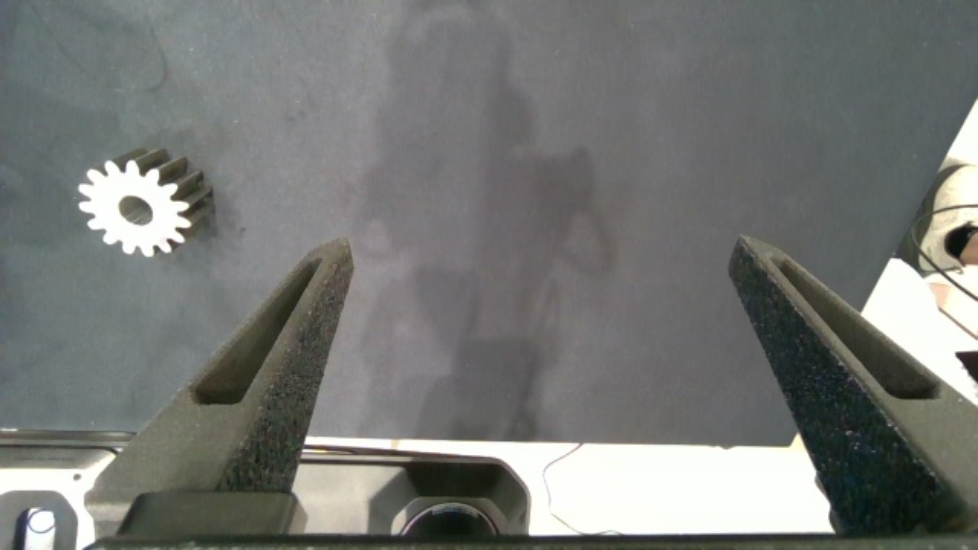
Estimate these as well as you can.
Query: Judging by the image, how wide do you think the small gear at (147, 203) is?
1) 21 mm 2) 57 mm 3) 93 mm 4) 35 mm
Result: 2) 57 mm
